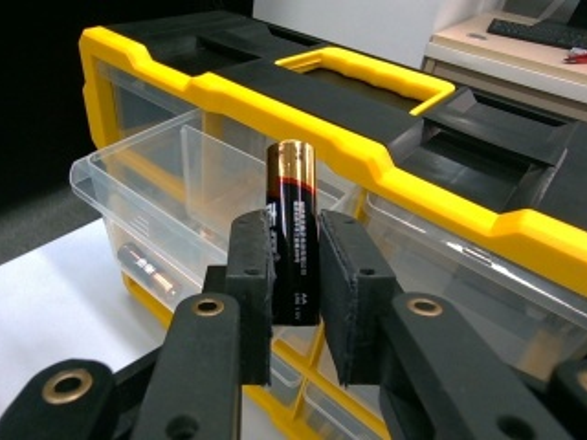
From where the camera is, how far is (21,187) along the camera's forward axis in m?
1.41

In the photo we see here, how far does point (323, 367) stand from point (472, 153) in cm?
18.4

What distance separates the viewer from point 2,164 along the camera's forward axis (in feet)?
4.26

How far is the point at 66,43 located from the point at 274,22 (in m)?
0.71

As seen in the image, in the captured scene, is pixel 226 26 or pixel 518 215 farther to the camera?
pixel 226 26

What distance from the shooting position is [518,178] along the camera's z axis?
0.21 metres

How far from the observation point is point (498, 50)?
1.14 metres

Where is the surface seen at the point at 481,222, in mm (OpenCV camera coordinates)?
(79, 1, 176)

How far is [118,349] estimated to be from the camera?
0.43 meters

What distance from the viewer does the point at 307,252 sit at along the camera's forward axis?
0.360 feet

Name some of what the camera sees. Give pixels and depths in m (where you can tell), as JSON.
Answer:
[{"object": "black-and-copper cylindrical battery", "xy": [292, 228], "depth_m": 0.113}, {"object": "pulled-out clear plastic drawer", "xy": [147, 197]}]

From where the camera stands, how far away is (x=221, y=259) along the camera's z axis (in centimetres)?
15.4

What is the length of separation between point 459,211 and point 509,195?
3.4cm

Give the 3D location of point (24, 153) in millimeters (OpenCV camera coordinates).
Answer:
(-966, -241, 1345)

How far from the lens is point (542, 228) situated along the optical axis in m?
0.16

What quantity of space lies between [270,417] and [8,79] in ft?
4.39

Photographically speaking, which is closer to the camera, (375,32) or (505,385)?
(505,385)

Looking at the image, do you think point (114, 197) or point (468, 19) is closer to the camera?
point (114, 197)
